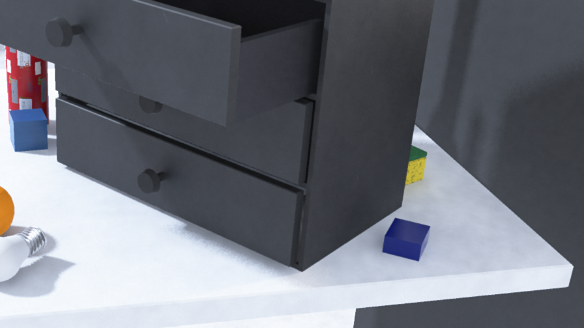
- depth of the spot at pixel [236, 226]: 89.7 cm
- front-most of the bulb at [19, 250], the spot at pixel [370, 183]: The bulb at [19, 250]
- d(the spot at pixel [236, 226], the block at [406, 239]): 18.3 cm
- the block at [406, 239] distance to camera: 91.8 cm
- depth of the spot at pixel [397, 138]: 96.5 cm
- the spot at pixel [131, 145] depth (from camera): 95.9 cm
